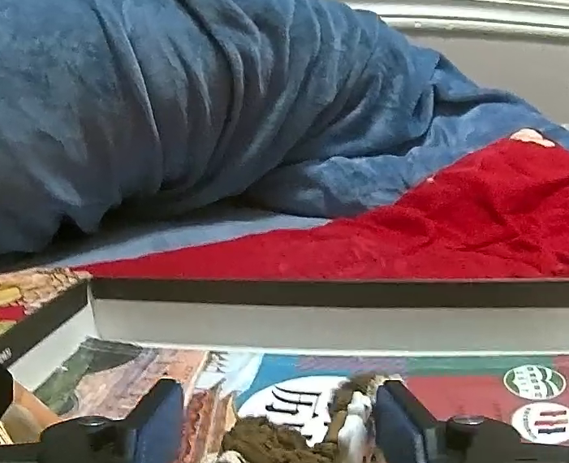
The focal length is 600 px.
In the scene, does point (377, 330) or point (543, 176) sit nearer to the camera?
point (377, 330)

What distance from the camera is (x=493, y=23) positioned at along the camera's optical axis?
1143mm

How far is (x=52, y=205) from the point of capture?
565 mm

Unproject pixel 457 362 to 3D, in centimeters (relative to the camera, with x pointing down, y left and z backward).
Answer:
(6.5, -8.6, -28.7)

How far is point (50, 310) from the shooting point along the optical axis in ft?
1.04

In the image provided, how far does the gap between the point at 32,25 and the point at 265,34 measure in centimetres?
25.4

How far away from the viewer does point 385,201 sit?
0.68 meters

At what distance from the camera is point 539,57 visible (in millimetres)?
1174

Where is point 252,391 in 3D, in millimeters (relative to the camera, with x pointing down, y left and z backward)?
(76, 15, -281)

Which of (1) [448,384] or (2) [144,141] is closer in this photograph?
(1) [448,384]

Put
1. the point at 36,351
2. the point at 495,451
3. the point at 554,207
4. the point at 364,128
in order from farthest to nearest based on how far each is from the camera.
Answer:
the point at 364,128 → the point at 554,207 → the point at 36,351 → the point at 495,451

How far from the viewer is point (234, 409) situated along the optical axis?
0.27m

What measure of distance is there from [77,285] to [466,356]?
0.22m

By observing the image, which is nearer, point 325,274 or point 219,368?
point 219,368

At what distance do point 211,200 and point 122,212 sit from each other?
0.353ft

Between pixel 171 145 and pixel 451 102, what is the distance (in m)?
0.40

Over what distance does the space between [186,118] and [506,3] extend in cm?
85.4

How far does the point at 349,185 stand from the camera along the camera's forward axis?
0.71 metres

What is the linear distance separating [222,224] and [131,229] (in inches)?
4.14

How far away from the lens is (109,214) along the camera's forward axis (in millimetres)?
682

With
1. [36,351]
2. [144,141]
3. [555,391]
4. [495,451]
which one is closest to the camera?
[495,451]

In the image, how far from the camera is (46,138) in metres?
0.53

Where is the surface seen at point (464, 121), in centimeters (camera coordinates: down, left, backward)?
(-14.6, -23.8, -76.9)
